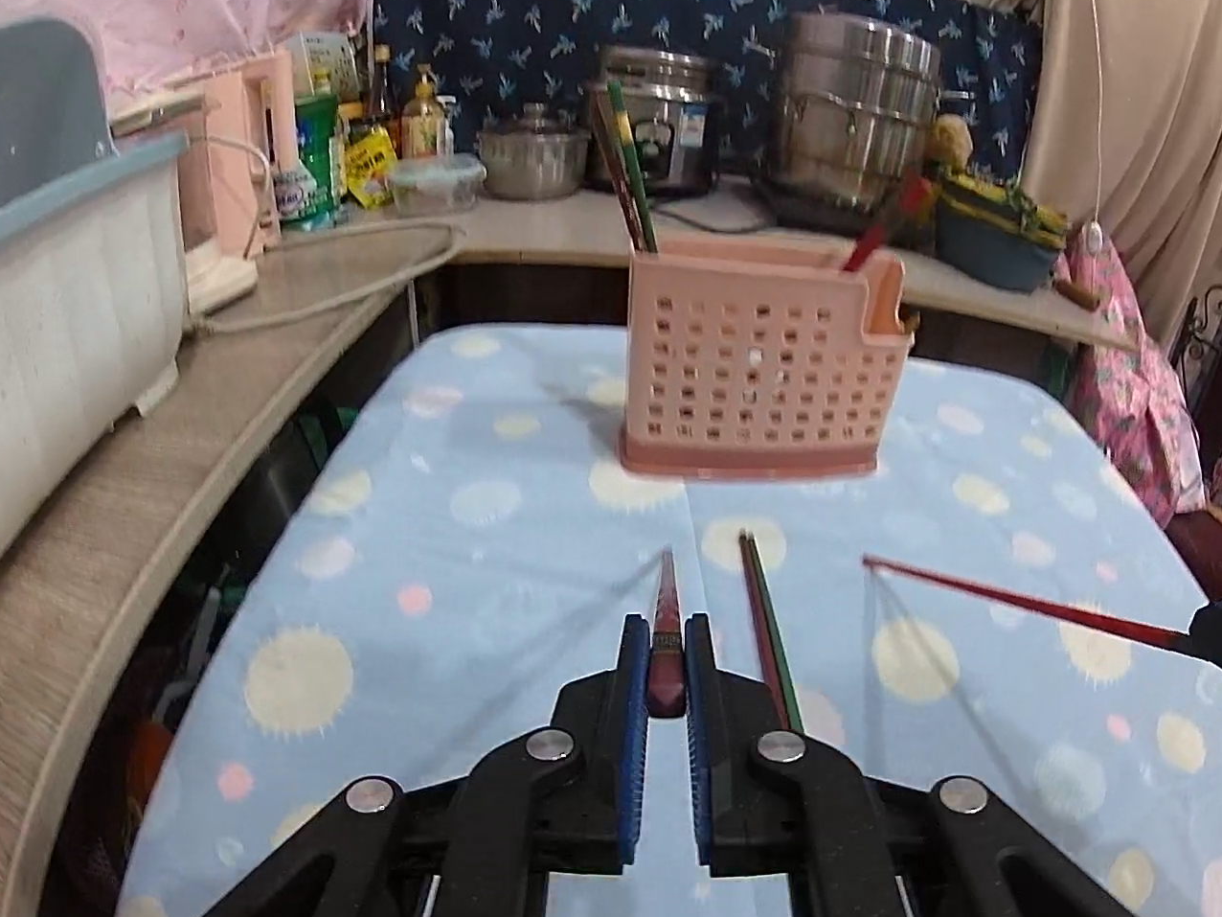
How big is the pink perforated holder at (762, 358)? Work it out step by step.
Actual size ≈ 16.3 cm
Opposite edges: (759, 478), (774, 239)
Size in pixels = √((774 − 759)² + (478 − 239)²) = 239 px
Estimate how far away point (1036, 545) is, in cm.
36.3
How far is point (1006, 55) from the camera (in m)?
0.883
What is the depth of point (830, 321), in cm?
33.8
